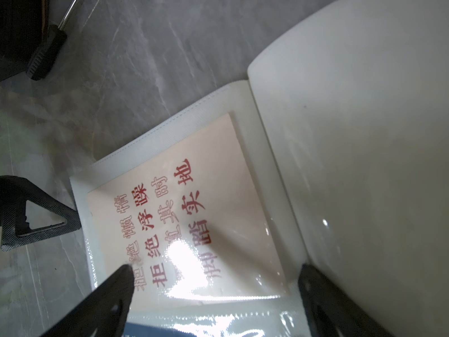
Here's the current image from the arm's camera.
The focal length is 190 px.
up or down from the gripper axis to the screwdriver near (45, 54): Up
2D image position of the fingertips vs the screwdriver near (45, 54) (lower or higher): Lower
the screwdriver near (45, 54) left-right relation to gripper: Left
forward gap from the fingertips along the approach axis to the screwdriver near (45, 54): 13.4cm
